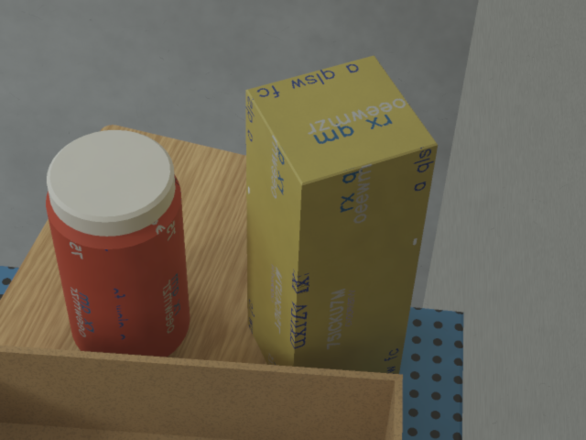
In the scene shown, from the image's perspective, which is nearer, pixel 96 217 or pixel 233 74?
pixel 96 217

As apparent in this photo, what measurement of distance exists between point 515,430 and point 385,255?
48.15 inches

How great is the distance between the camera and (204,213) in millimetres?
769

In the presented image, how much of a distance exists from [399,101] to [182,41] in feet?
1.574

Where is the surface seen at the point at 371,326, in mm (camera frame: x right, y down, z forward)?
(43, 59, 635)

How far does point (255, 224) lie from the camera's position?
62.1 centimetres

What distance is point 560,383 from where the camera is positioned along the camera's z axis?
1.796 meters

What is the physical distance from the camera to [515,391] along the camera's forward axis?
1784mm

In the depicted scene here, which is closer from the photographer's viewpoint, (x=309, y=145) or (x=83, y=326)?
(x=309, y=145)

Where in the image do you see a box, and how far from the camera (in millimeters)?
(334, 217), 549 millimeters

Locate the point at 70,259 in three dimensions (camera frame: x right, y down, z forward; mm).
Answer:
(-118, 21, 613)

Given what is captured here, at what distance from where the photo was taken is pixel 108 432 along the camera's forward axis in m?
0.654

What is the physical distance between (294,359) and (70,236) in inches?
5.43

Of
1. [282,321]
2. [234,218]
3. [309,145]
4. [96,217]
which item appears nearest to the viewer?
[309,145]

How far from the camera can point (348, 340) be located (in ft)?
2.084

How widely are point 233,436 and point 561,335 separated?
1.297m

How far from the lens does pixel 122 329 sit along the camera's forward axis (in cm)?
64.8

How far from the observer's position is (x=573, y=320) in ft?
6.161
